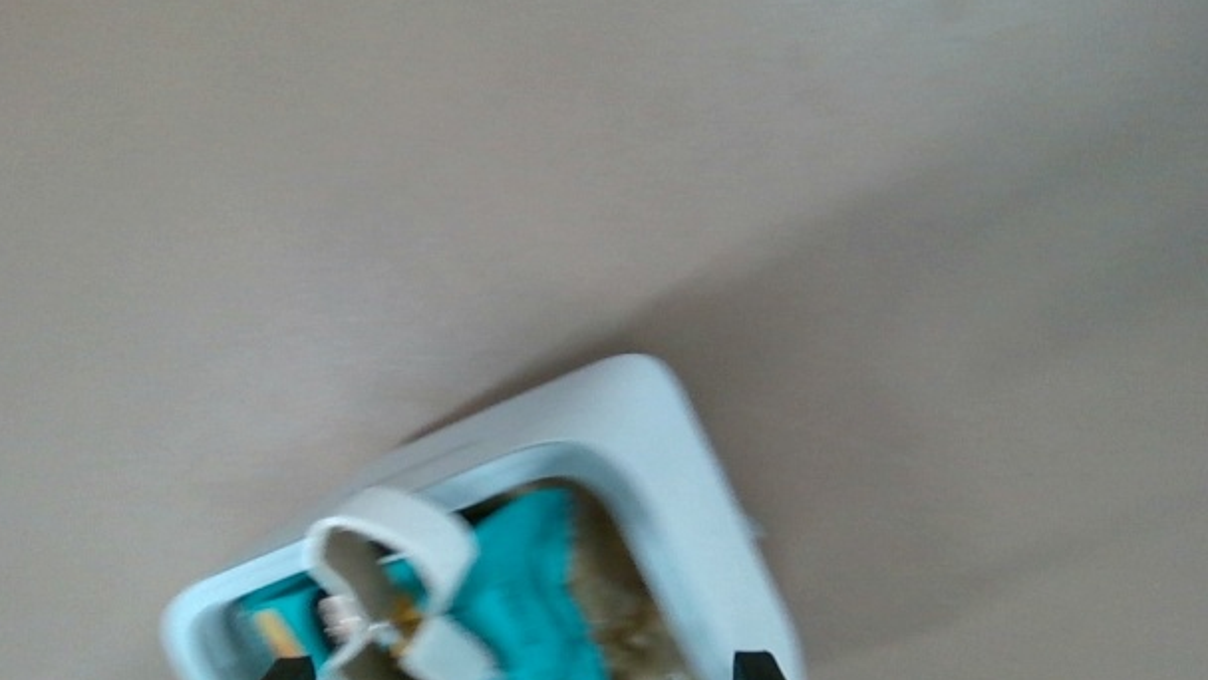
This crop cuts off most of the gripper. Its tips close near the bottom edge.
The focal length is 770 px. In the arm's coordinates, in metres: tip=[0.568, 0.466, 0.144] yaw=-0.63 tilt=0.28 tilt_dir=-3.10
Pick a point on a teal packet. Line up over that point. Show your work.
Teal packet: at (523, 609)
Spot straight below the gripper: (573, 566)
Offset right in the image ≈ -0.012 m
Offset up in the image ≈ -0.010 m
Image right, in the arm's axes = (cos(yaw), sin(yaw)) = (cos(-0.63), sin(-0.63)) = (0.808, -0.589)
Image up, in the arm's axes = (-sin(yaw), cos(yaw)) = (0.589, 0.808)
Move = offset right × image right + offset up × image up = -0.012 × (0.808, -0.589) + (-0.010) × (0.589, 0.808) = (-0.016, -0.001) m
Goal = tip + move = (0.568, 0.466) + (-0.016, -0.001) = (0.552, 0.465) m
Distance to move = √((-0.016)² + (-0.001)²) = 0.016 m
Lined up before the move (within 0.02 m)? 0.016 < 0.02, so yes
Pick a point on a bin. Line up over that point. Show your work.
Bin: at (704, 488)
Spot straight below the gripper: (573, 566)
Offset right in the image ≈ 0.032 m
Offset up in the image ≈ 0.004 m
Image right, in the arm's axes = (cos(yaw), sin(yaw)) = (cos(-0.63), sin(-0.63)) = (0.808, -0.589)
Image up, in the arm's axes = (-sin(yaw), cos(yaw)) = (0.589, 0.808)
Move = offset right × image right + offset up × image up = 0.032 × (0.808, -0.589) + 0.004 × (0.589, 0.808) = (0.028, -0.016) m
Goal = tip + move = (0.568, 0.466) + (0.028, -0.016) = (0.596, 0.450) m
Distance to move = √(0.028² + (-0.016)²) = 0.032 m
Lined up before the move (within 0.02 m)? 0.032 ≥ 0.02, so no
